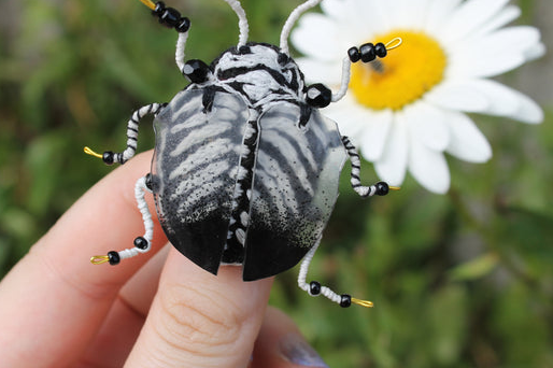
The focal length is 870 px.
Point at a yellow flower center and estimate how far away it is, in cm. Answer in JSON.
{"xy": [399, 72], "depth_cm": 19.5}
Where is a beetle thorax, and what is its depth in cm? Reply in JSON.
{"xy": [259, 74], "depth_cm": 14.1}
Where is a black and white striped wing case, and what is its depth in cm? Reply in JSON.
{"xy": [197, 172], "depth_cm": 13.9}
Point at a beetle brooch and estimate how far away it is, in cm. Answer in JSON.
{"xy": [246, 153], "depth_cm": 13.7}
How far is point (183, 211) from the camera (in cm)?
14.0
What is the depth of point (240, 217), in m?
0.139
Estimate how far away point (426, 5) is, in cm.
20.6
